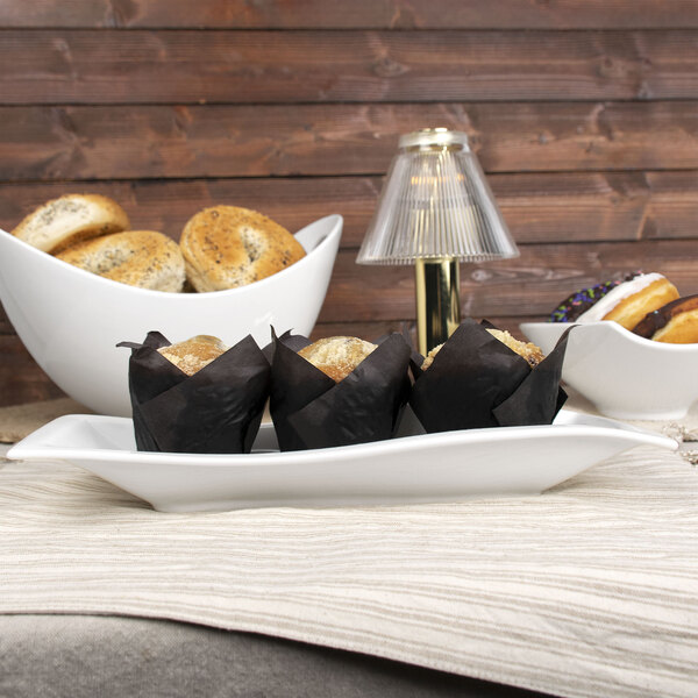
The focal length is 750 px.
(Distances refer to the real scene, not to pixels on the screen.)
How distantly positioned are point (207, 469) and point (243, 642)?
0.42 ft

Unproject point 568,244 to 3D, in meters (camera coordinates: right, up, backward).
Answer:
(0.41, 0.20, -1.40)

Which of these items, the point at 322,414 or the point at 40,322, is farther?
the point at 40,322

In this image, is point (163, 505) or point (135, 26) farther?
point (135, 26)

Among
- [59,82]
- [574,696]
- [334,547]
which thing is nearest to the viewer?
[574,696]

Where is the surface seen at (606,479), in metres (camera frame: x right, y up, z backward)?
(0.18, -0.09, -0.52)

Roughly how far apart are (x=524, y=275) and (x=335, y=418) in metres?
1.00

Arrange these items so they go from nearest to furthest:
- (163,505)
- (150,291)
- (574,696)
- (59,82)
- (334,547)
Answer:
(574,696) → (334,547) → (163,505) → (150,291) → (59,82)

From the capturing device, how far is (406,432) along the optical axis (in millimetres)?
571

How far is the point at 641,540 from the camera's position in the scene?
15.6 inches

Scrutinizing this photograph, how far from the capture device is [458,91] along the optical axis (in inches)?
53.0

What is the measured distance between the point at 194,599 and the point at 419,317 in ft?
2.36

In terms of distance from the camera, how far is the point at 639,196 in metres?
1.41

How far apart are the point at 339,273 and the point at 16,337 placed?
1.91ft

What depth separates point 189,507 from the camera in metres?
0.48

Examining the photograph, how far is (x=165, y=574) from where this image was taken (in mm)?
372

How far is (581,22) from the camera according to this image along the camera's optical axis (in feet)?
4.46

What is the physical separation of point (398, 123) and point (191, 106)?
366 mm

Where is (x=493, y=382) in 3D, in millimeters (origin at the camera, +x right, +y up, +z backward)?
(94, -22, -486)

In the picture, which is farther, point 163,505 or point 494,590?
point 163,505

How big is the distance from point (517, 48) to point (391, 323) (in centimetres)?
55

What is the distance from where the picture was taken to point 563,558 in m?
0.37

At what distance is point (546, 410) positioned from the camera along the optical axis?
50cm
